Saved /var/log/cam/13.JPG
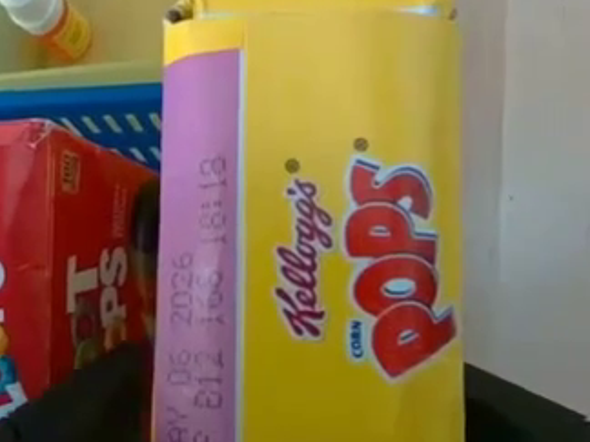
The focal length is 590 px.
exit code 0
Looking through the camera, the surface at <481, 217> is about 0.213 m away.
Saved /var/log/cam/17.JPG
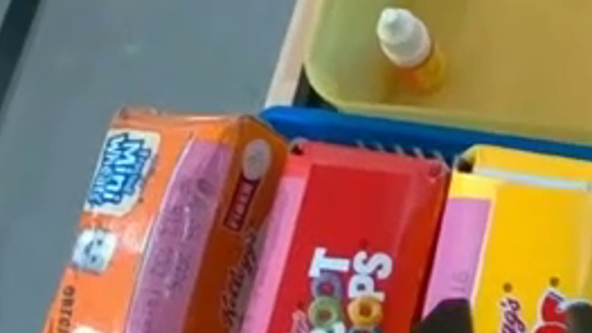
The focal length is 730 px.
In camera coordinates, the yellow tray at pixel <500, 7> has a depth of 0.297 m.
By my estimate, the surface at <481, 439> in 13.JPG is 0.083 m from the camera.
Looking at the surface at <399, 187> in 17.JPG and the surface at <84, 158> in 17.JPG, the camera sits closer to the surface at <399, 187> in 17.JPG.
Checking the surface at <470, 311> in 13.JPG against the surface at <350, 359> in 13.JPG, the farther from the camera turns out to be the surface at <470, 311> in 13.JPG.
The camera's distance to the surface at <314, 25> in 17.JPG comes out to 0.255 m.
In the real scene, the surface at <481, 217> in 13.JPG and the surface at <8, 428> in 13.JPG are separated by 0.178 m, point to point.
